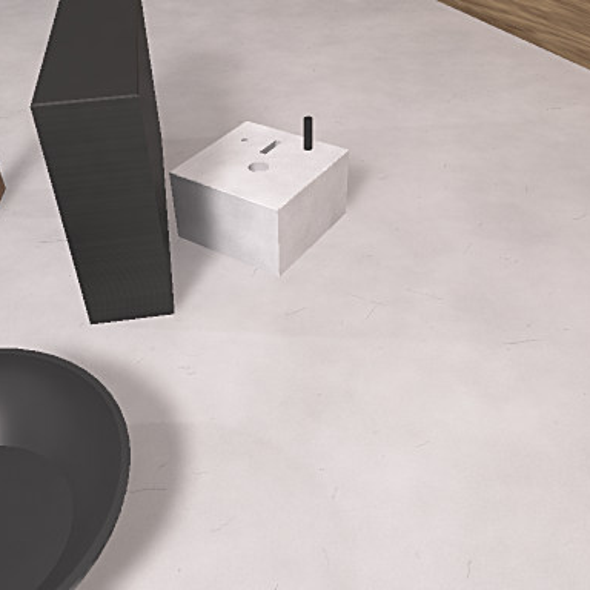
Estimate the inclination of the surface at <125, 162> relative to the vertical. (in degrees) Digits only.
0
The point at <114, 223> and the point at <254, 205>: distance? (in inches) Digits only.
3.1
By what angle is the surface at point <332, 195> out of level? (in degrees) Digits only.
90
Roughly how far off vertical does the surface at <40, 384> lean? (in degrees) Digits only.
34
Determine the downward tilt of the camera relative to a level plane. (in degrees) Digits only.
40
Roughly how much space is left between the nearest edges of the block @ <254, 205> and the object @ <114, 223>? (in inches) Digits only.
0.2
